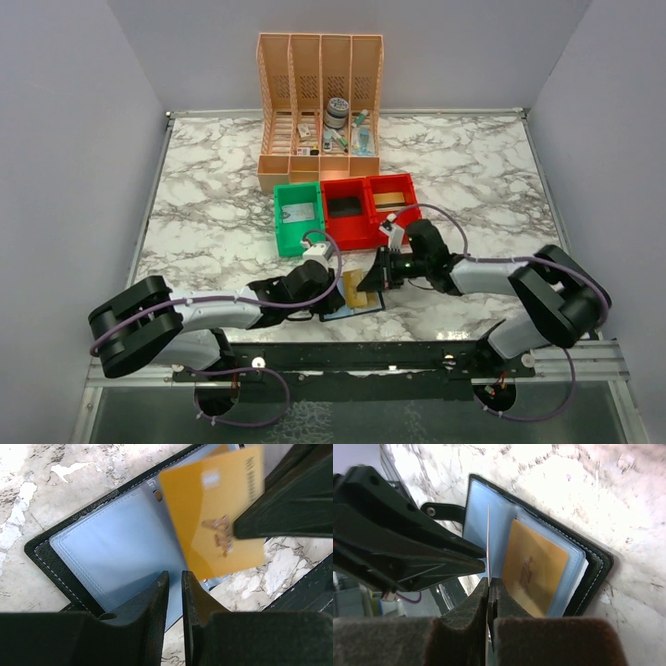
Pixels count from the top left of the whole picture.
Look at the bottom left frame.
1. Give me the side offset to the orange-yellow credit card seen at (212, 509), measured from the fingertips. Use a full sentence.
With respect to the gripper tips, the lateral displacement of the orange-yellow credit card seen at (212, 509) is 2.3 cm to the right.
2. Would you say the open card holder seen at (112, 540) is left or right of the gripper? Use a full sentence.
With the gripper as reference, the open card holder seen at (112, 540) sits to the left.
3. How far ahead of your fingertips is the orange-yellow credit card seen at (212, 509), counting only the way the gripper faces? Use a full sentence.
In the pointing direction, the distance still to close between the jaws and the orange-yellow credit card seen at (212, 509) is 1.7 cm.
